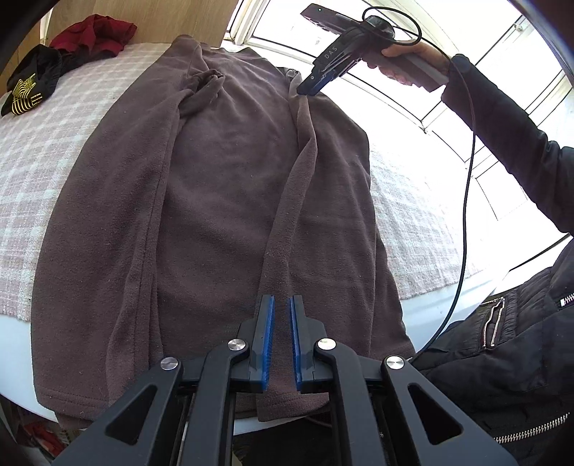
Input: From the camera, how far is the spot at [420, 329]? Roughly is fine. Don't use digits.
Output: two hundred thirty-three millimetres
Input: Find which of the spot at [241, 123] and the spot at [277, 404] lies farther from the camera.
Output: the spot at [241, 123]
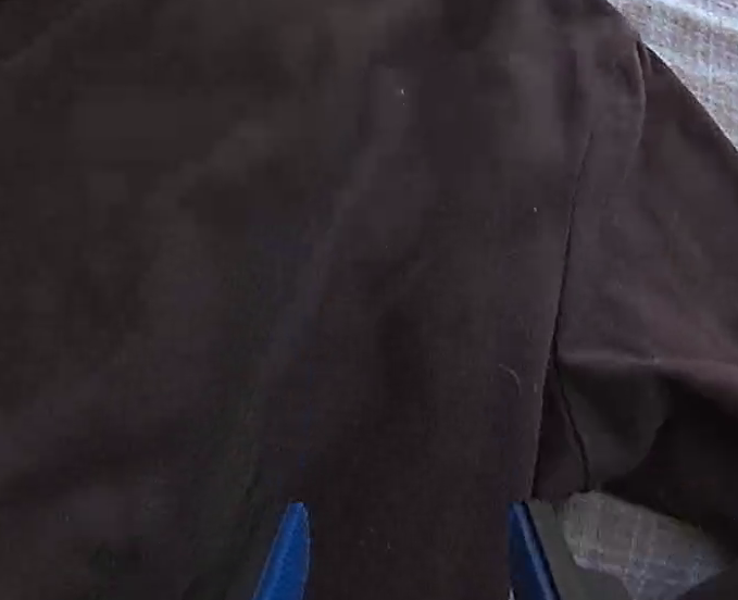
Input: From the camera, how far is the spot at [78, 478]? Roughly is fine. Don't use digits.
Output: two hundred five millimetres
Input: Find which of the spot at [613, 255] and the spot at [49, 514] lies farther from the camera.
Output: the spot at [613, 255]
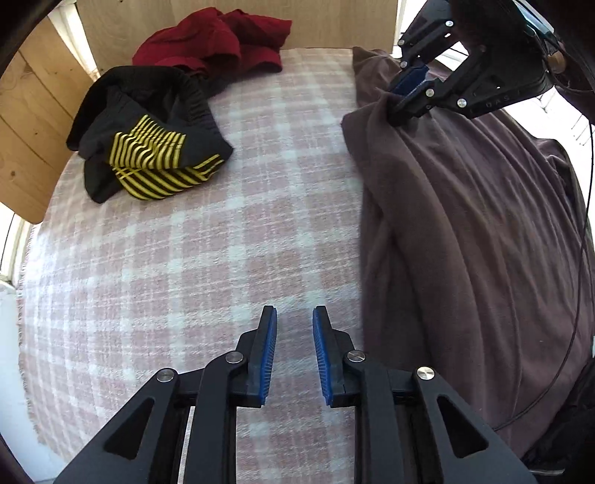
Input: From the camera, how far is the spot at [468, 224]? Roughly is fine. Don't use digits.
Output: one hundred thirty-nine millimetres
Input: Find which of the spot at [338, 262] and the spot at [193, 389] lies farther from the camera.
Output: the spot at [338, 262]
